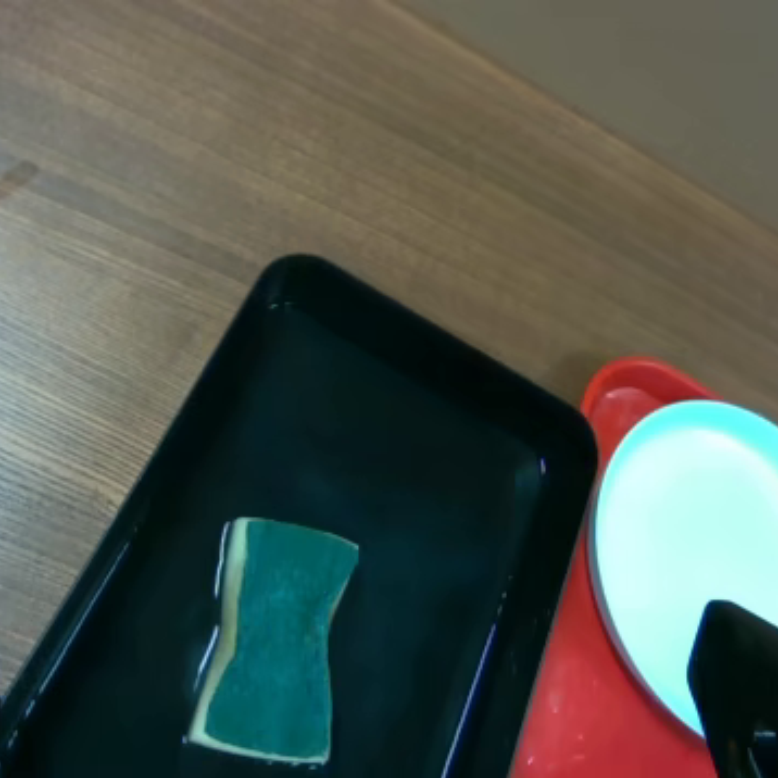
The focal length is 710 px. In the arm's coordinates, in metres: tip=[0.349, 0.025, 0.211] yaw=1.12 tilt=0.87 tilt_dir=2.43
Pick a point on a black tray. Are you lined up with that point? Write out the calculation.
Black tray: pixel (357, 431)
Where the gripper would land if lowered vertically: (182, 661)
Error right in the picture ≈ 0.075 m
Error up in the picture ≈ 0.109 m
Picture right, in the arm's axes = (cos(yaw), sin(yaw)) = (cos(1.12), sin(1.12)) = (0.436, 0.900)
Picture up, in the arm's axes = (-sin(yaw), cos(yaw)) = (-0.900, 0.436)
Move = error right * picture right + error up * picture up = 0.075 * (0.436, 0.900) + 0.109 * (-0.900, 0.436) = (-0.065, 0.115) m
Goal = tip + move = (0.349, 0.025) + (-0.065, 0.115) = (0.284, 0.140) m
Distance to move = sqrt((-0.065)^2 + 0.115^2) = 0.132 m
Lined up (within 0.02 m)? 0.132 >= 0.02, so no
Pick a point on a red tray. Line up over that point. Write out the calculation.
Red tray: pixel (598, 735)
Where the gripper would land if lowered vertically: (182, 661)
Error right in the picture ≈ 0.199 m
Error up in the picture ≈ -0.032 m
Picture right, in the arm's axes = (cos(yaw), sin(yaw)) = (cos(1.12), sin(1.12)) = (0.436, 0.900)
Picture up, in the arm's axes = (-sin(yaw), cos(yaw)) = (-0.900, 0.436)
Move = error right * picture right + error up * picture up = 0.199 * (0.436, 0.900) + (-0.032) * (-0.900, 0.436) = (0.116, 0.165) m
Goal = tip + move = (0.349, 0.025) + (0.116, 0.165) = (0.465, 0.190) m
Distance to move = sqrt(0.116^2 + 0.165^2) = 0.202 m
Lined up already (within 0.02 m)? 0.202 >= 0.02, so no
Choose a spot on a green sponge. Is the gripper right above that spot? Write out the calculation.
Green sponge: pixel (261, 718)
Where the gripper would land if lowered vertically: (182, 661)
Error right in the picture ≈ 0.029 m
Error up in the picture ≈ -0.020 m
Picture right, in the arm's axes = (cos(yaw), sin(yaw)) = (cos(1.12), sin(1.12)) = (0.436, 0.900)
Picture up, in the arm's axes = (-sin(yaw), cos(yaw)) = (-0.900, 0.436)
Move = error right * picture right + error up * picture up = 0.029 * (0.436, 0.900) + (-0.020) * (-0.900, 0.436) = (0.031, 0.017) m
Goal = tip + move = (0.349, 0.025) + (0.031, 0.017) = (0.380, 0.042) m
Distance to move = sqrt(0.031^2 + 0.017^2) = 0.035 m
Lined up (within 0.02 m)? 0.035 >= 0.02, so no
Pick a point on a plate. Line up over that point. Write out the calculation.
Plate: pixel (724, 524)
Where the gripper would land if lowered vertically: (182, 661)
Error right in the picture ≈ 0.296 m
Error up in the picture ≈ 0.075 m
Picture right, in the arm's axes = (cos(yaw), sin(yaw)) = (cos(1.12), sin(1.12)) = (0.436, 0.900)
Picture up, in the arm's axes = (-sin(yaw), cos(yaw)) = (-0.900, 0.436)
Move = error right * picture right + error up * picture up = 0.296 * (0.436, 0.900) + 0.075 * (-0.900, 0.436) = (0.062, 0.299) m
Goal = tip + move = (0.349, 0.025) + (0.062, 0.299) = (0.411, 0.324) m
Distance to move = sqrt(0.062^2 + 0.299^2) = 0.305 m
Lined up already (within 0.02 m)? 0.305 >= 0.02, so no
